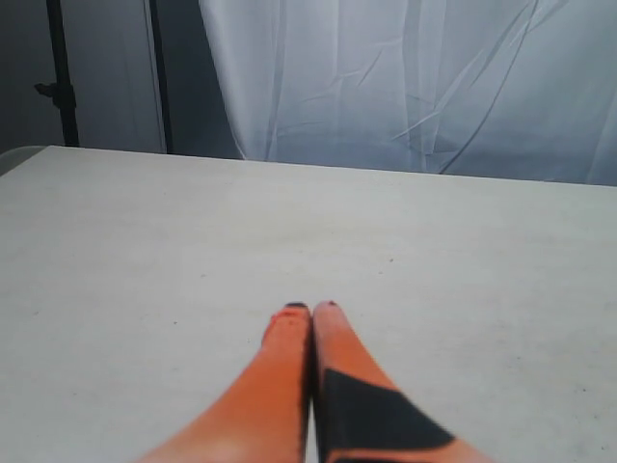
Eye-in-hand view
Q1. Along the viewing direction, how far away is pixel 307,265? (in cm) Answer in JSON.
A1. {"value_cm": 47.2}

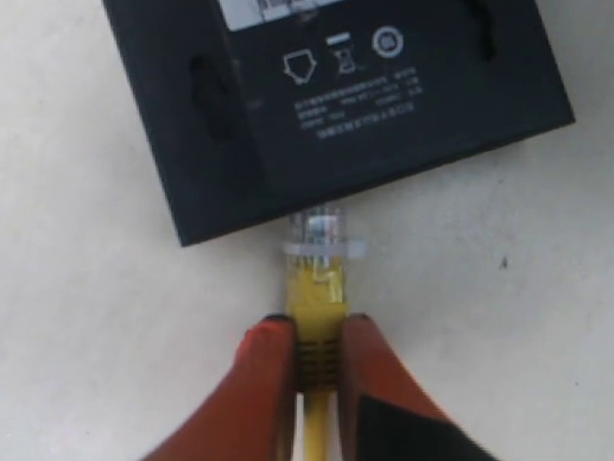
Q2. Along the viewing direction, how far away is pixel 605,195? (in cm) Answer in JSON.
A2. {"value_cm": 13.8}

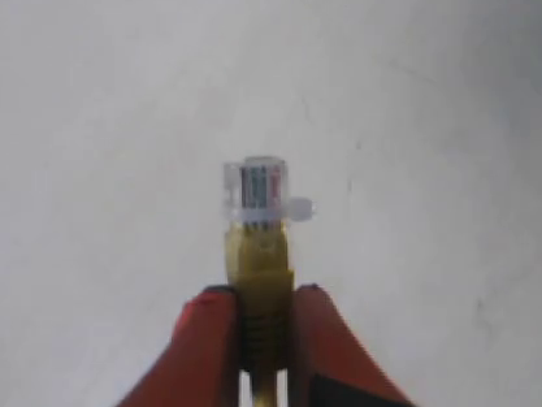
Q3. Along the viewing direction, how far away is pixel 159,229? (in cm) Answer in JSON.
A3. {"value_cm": 22.4}

